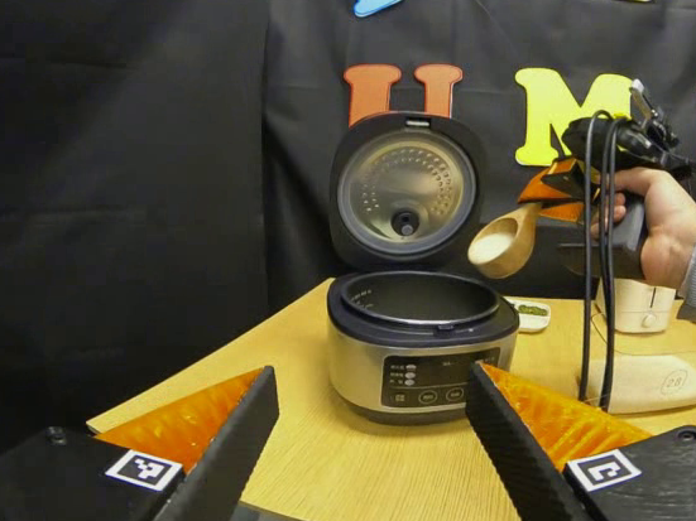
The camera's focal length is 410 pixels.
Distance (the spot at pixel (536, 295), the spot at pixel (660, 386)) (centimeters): 56.5
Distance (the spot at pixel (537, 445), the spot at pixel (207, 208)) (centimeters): 97.3
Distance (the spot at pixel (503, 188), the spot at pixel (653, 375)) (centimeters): 63.7
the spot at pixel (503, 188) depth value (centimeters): 90.8
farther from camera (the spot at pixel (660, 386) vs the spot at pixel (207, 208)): spot at pixel (207, 208)
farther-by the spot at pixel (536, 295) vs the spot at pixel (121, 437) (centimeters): 83.1
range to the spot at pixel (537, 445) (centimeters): 9.2
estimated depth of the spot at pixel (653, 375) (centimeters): 40.1
